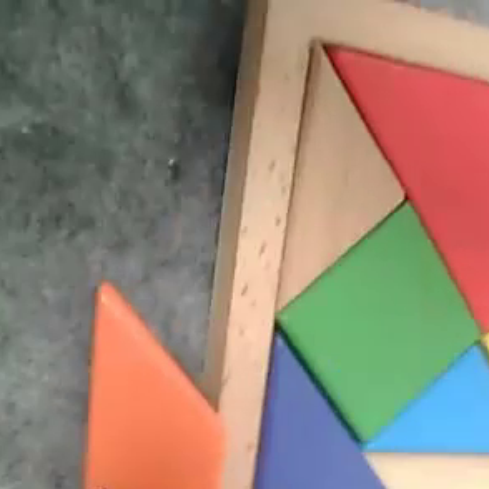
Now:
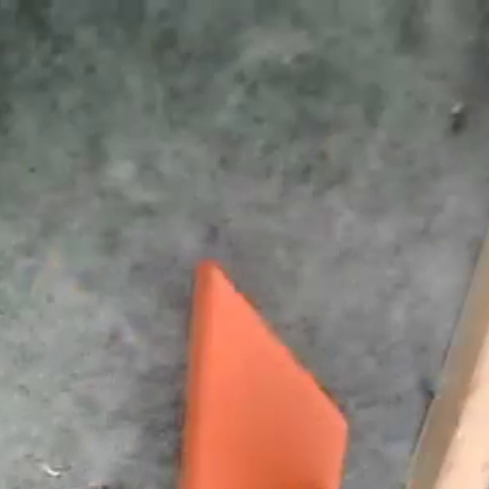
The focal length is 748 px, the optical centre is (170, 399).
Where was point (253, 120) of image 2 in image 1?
[5, 180]
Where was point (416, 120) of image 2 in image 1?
[141, 172]
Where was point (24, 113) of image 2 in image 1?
out of view
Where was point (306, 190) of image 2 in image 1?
[61, 235]
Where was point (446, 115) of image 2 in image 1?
[165, 167]
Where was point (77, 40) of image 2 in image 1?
out of view
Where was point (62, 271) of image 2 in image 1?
out of view
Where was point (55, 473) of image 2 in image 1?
out of view
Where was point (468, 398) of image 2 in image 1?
[223, 391]
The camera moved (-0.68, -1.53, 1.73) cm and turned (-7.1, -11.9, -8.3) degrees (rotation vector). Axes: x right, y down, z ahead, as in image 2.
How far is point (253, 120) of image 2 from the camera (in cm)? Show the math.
In image 1: (5, 180)
Lens distortion: small
Corrected for the turn = (5, 180) rotated by (7.1, 11.9, 8.3) degrees = (200, 69)
Disparity in x = 200 - 253 = -53 px
Pixels from centre = 200 - 170 = 30 px
Depth = (focal length × move right - pixels from centre × move ahead) / disparity = (748 × (-0.68) - 30 × 1.73) / (-53) = (-508.64 - 51.9) / (-53) = -560.54 / (-53) = 10.6 cm
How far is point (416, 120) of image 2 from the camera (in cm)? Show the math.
In image 1: (141, 172)
Lens distortion: small
Corrected for the turn = (141, 172) rotated by (7.1, 11.9, 8.3) degrees = (342, 71)
Disparity in x = 342 - 416 = -74 px
Pixels from centre = 342 - 170 = 172 px
Depth = (focal length × move right - pixels from centre × move ahead) / disparity = (748 × (-0.68) - 172 × 1.73) / (-74) = (-508.64 - 297.56) / (-74) = -806.2 / (-74) = 10.9 cm
